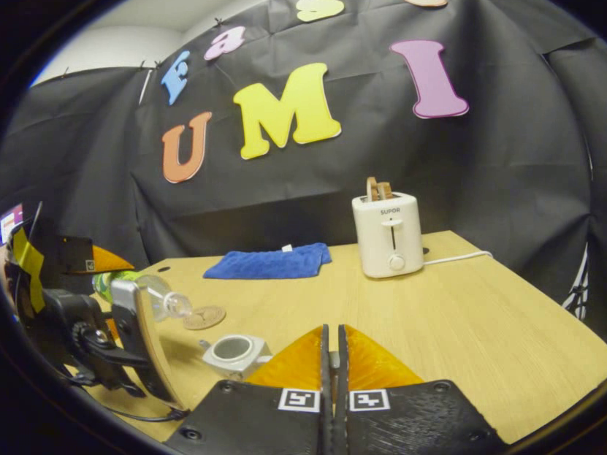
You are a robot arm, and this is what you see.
(1) quick check: pixel (x=168, y=201) or pixel (x=250, y=88) closer to cam? Answer in a sentence.
Solution: Of pixel (x=168, y=201) and pixel (x=250, y=88), the lower depth value goes to pixel (x=250, y=88).
(2) From the camera, how far is pixel (x=416, y=120)? Answer in m. Answer in a sentence.
Solution: Relative to the camera, pixel (x=416, y=120) sits at a depth of 0.575m.
(3) How far away does pixel (x=476, y=351) sit from the point where this was shot? Answer in m. Answer in a sentence.
Solution: From the lens, pixel (x=476, y=351) is about 0.178m away.
(4) Estimate the camera's range to pixel (x=220, y=77). Answer in m. Answer in a sentence.
Solution: The z-distance from the camera to pixel (x=220, y=77) is 0.865m.
(5) Which sits in front relative to the camera, pixel (x=314, y=274) or pixel (x=269, y=314)? Answer in a sentence.
Solution: Comparing how far pixel (x=314, y=274) and pixel (x=269, y=314) are from the camera, the nearer is pixel (x=269, y=314).
